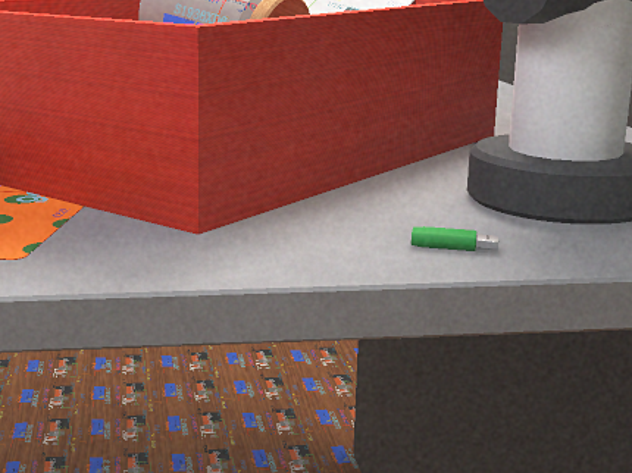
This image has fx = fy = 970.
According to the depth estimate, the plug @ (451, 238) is 55.1 centimeters from the camera.
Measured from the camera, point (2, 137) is 65.2 centimeters away.
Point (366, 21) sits 67.4 centimeters from the camera.
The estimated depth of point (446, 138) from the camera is 80.7 centimeters.
